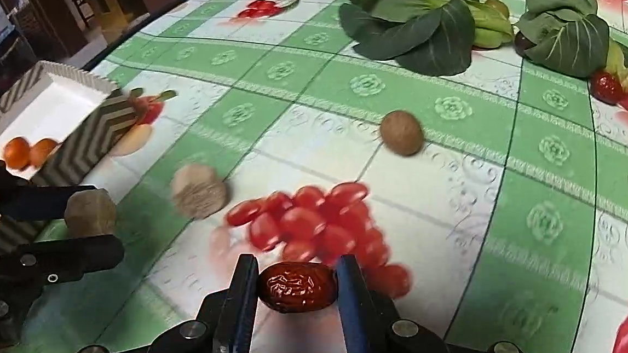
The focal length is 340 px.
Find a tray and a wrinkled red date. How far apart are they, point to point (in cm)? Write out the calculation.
Tray: at (90, 124), depth ~ 21.2 cm
Wrinkled red date: at (299, 285), depth ~ 11.2 cm
Offset across the image ~ 16.7 cm
Depth offset = 21.2 - 11.2 = 10.0 cm
Straight-line distance = sqrt(offset across the image**2 + depth offset**2) = sqrt(16.7**2 + 10.0**2) = 19.5 cm
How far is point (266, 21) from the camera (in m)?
0.311
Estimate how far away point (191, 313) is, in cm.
14.0
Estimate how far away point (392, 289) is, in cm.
12.8
